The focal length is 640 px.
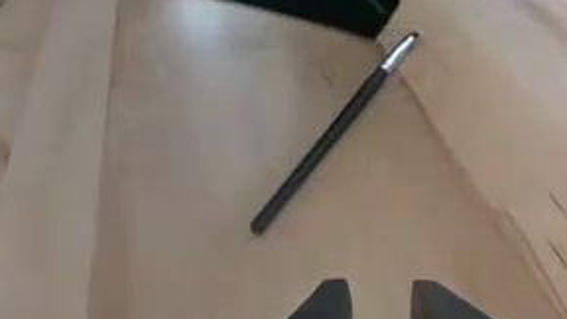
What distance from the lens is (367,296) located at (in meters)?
0.192

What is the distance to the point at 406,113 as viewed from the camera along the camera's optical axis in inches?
10.39

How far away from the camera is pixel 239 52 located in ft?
1.116

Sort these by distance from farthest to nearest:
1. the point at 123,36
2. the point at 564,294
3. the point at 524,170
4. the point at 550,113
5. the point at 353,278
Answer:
the point at 123,36
the point at 550,113
the point at 524,170
the point at 353,278
the point at 564,294

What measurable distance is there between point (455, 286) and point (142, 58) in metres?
0.234

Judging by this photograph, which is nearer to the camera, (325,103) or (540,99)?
(540,99)

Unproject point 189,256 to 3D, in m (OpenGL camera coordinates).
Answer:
(-0.032, -0.034, -0.224)

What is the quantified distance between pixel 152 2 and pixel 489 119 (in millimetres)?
254

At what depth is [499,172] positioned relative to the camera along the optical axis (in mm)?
223

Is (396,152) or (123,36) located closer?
(396,152)

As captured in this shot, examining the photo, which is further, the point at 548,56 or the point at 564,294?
the point at 548,56

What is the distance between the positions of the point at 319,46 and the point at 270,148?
0.083m

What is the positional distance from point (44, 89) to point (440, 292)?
1.000ft

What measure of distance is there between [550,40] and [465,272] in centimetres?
14.4

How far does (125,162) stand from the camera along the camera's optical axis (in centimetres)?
28.1

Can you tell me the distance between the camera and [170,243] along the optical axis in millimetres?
233

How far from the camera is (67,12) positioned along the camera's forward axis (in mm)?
438

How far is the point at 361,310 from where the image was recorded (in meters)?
0.189

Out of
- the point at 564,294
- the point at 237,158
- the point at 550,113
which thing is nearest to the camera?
the point at 564,294

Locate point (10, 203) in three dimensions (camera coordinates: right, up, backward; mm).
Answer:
(-115, -19, -276)

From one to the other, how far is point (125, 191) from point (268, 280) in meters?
0.086

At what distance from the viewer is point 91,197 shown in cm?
26.5

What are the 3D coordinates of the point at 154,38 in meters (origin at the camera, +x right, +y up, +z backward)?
(-0.073, 0.069, -0.377)
